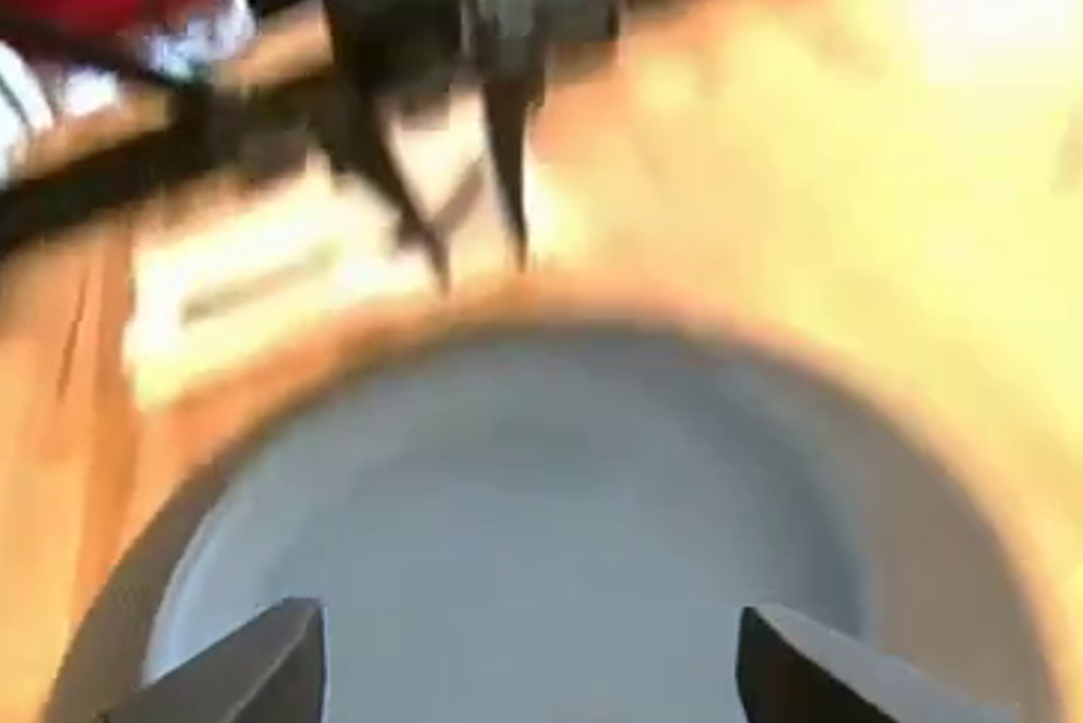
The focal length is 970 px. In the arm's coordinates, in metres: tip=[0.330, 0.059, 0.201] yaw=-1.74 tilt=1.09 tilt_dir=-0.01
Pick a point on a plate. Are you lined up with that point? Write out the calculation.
Plate: pixel (510, 656)
Spot straight below the gripper: below the picture
Offset right in the picture ≈ -0.052 m
Offset up in the picture ≈ 0.122 m
Picture right, in the arm's axes = (cos(yaw), sin(yaw)) = (cos(-1.74), sin(-1.74)) = (-0.168, -0.986)
Picture up, in the arm's axes = (-sin(yaw), cos(yaw)) = (0.986, -0.168)
Move = offset right × picture right + offset up × picture up = -0.052 × (-0.168, -0.986) + 0.122 × (0.986, -0.168) = (0.129, 0.031) m
New position = tip + move = (0.330, 0.059) + (0.129, 0.031) = (0.459, 0.090) m
Length of the move = √(0.129² + 0.031²) = 0.133 m
Lined up (within 0.02 m)? 0.133 ≥ 0.02, so no
